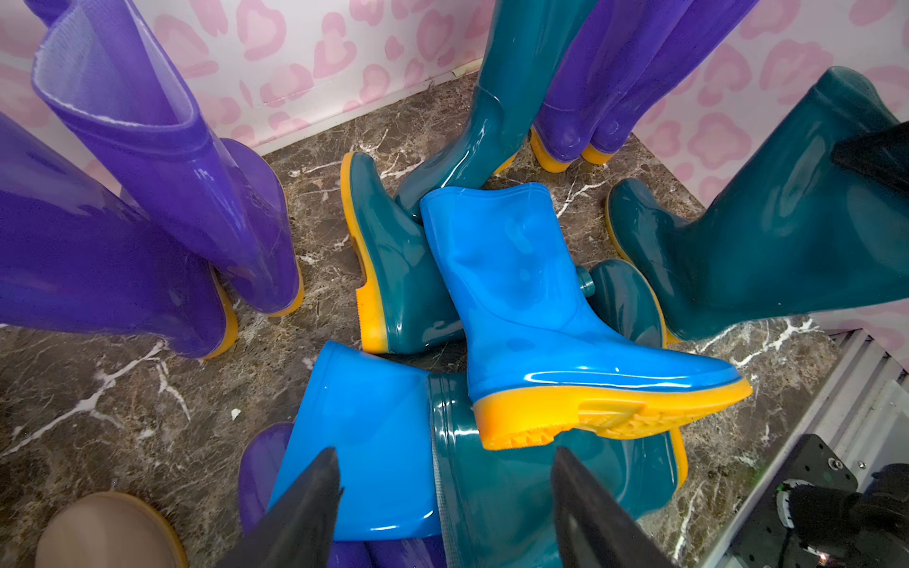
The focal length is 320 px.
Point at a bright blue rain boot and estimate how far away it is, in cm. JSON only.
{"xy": [364, 407], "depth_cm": 30.1}
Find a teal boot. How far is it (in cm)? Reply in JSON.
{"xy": [797, 243], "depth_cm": 29.4}
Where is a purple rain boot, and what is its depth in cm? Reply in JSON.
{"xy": [105, 77], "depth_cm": 15.0}
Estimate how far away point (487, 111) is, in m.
0.368
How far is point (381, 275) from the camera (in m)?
0.349
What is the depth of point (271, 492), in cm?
28.7
